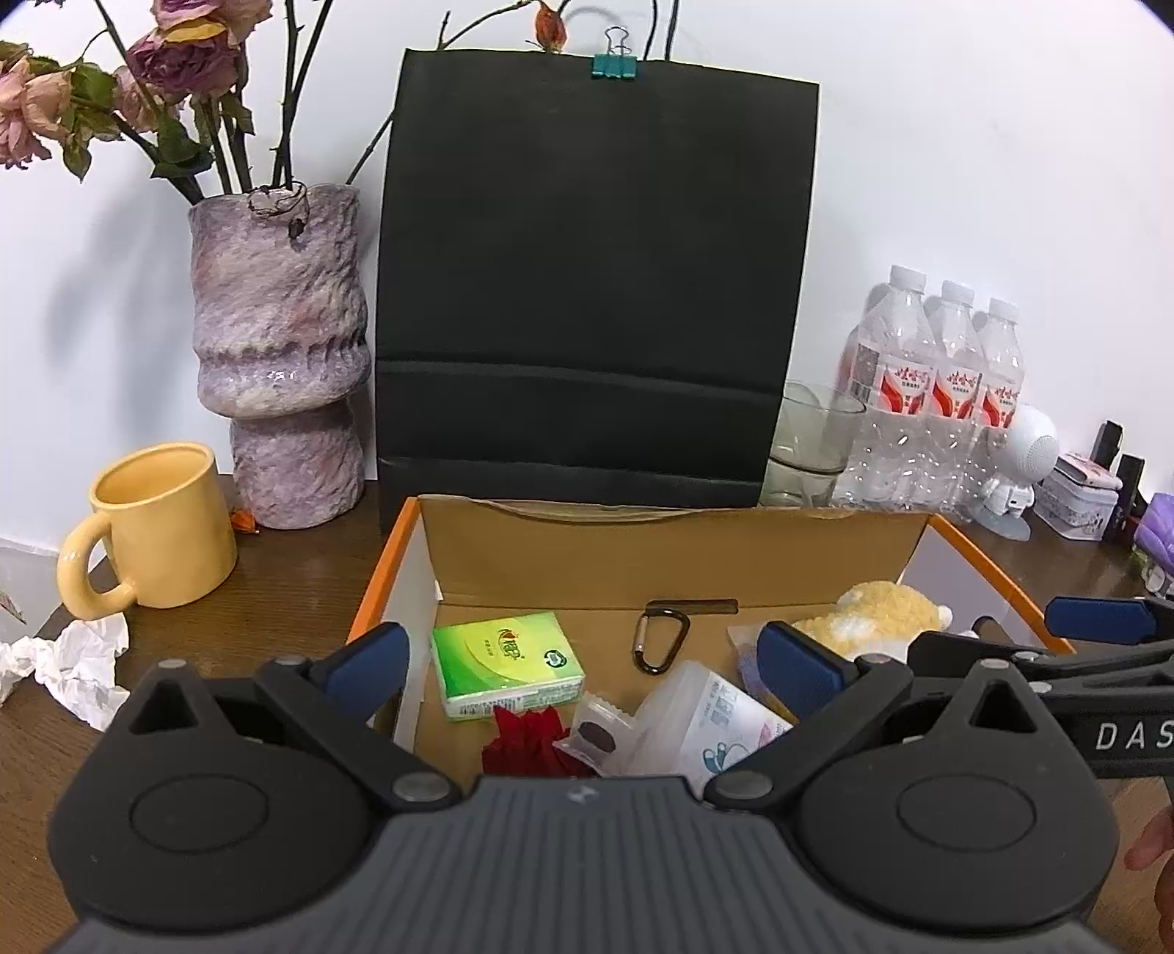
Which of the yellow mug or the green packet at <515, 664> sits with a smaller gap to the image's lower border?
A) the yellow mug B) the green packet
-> B) the green packet
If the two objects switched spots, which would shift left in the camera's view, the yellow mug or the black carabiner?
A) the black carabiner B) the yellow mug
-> A) the black carabiner
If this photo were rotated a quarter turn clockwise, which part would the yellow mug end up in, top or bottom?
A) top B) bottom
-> A) top
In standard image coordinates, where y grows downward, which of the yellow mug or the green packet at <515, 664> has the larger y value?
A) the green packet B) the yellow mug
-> A) the green packet
